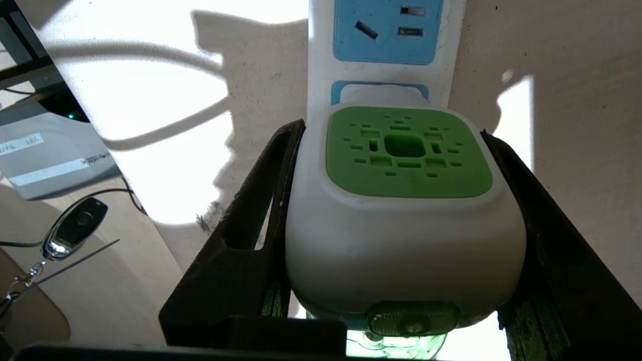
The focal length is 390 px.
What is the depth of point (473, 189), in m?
0.081
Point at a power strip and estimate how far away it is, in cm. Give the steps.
Pixel: (389, 17)
Endpoints: (308, 29), (460, 30)
Size in pixels = sqrt((460 - 308)^2 + (30 - 29)^2) = 152 px
Actual size: about 5.7 cm
Distance = focal length * actual size / size in pixels = 390 * 5.7 / 152 = 14.6 cm
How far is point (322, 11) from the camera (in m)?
0.139
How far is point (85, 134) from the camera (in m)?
0.748
